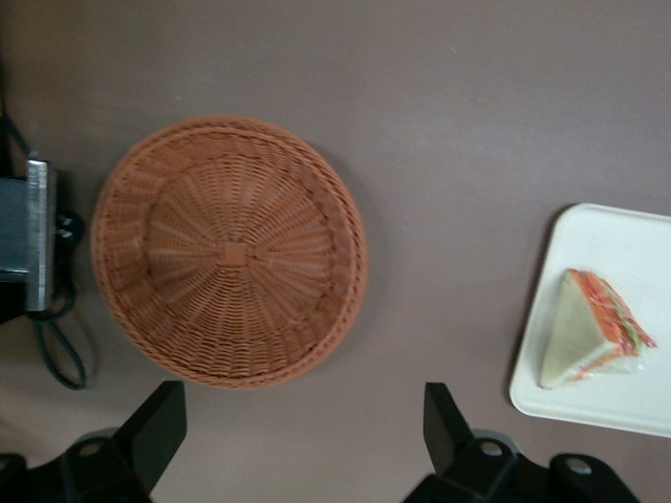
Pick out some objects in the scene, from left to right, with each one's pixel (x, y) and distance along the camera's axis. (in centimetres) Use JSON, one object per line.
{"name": "brown wicker basket", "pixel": [228, 250], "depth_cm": 46.6}
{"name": "sandwich", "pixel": [593, 331], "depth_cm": 40.6}
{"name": "white rectangular tray", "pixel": [632, 249], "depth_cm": 46.6}

